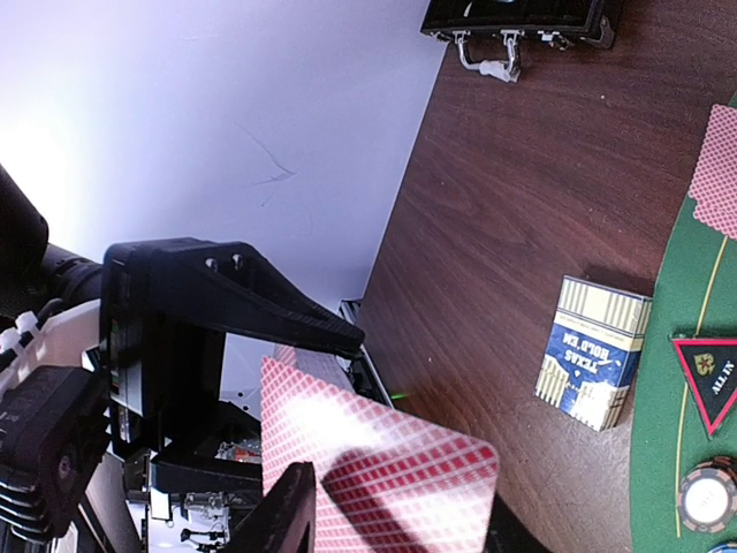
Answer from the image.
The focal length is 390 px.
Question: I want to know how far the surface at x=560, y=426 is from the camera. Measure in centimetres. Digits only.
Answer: 25.7

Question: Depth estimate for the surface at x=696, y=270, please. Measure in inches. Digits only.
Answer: 6.9

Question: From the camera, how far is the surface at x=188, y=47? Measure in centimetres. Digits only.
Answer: 40.6

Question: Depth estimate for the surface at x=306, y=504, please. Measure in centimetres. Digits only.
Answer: 8.6

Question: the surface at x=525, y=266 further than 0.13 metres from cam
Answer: yes

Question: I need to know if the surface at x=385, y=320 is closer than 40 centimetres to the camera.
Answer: no

